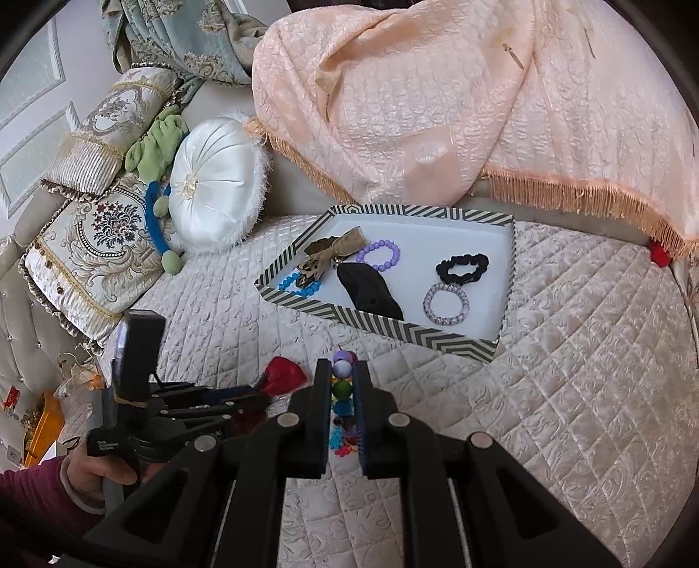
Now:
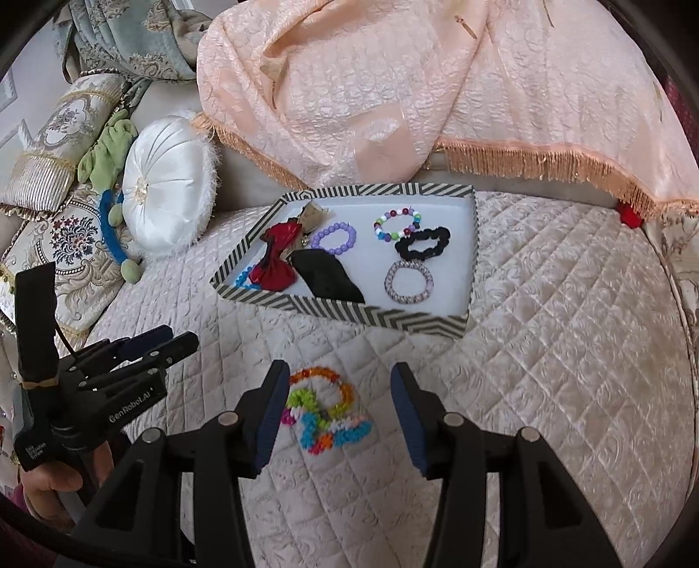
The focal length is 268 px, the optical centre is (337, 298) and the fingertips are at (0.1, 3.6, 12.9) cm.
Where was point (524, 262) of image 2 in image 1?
[555, 294]
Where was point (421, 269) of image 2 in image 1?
[458, 293]
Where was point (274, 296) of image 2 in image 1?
[318, 304]
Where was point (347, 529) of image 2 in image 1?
[361, 529]
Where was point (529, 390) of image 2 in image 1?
[546, 417]
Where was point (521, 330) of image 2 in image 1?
[546, 359]
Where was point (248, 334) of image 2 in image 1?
[288, 337]
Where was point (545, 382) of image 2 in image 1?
[561, 411]
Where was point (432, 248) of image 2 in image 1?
[470, 274]
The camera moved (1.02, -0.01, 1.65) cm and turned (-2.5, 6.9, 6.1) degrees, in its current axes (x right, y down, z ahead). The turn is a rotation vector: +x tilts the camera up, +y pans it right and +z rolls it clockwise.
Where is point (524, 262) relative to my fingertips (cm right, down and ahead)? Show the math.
Match in image 1: (555, 294)
Lens distortion: too large to triangulate
Depth by eye ≈ 25.4 cm
Right of the camera ≈ 21.7 cm
Down from the camera ≈ -4.2 cm
From the fingertips = (right, down, depth) − fingertips = (21.7, -4.2, 25.4) − (0.1, 3.6, 12.9) = (21.6, -7.8, 12.5) cm
Would the fingertips close on that exact spot? no
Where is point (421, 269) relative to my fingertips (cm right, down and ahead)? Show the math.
Match in image 1: (458, 293)
Lens distortion: small
Corrected for the turn = (458, 293) rotated by (2.5, -6.9, -6.1) degrees = (420, 271)
Parallax in y = 271 − 269 = 2 px, too small to triangulate
Depth by eye ≈ 28.6 cm
Right of the camera ≈ 9.2 cm
Down from the camera ≈ -3.2 cm
From the fingertips = (right, down, depth) − fingertips = (9.2, -3.2, 28.6) − (0.1, 3.6, 12.9) = (9.1, -6.8, 15.7) cm
Would the fingertips close on that exact spot? no
